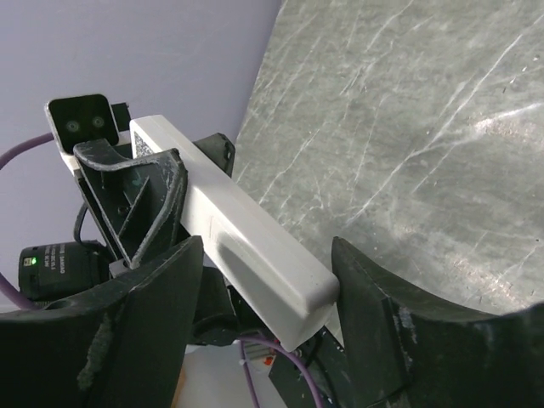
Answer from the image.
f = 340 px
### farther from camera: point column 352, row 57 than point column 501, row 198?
yep

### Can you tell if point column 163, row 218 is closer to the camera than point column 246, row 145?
yep

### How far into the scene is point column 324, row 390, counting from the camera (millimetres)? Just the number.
382

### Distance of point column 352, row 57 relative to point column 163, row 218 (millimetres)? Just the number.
333

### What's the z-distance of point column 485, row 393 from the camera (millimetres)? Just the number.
41

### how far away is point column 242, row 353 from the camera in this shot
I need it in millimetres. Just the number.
509

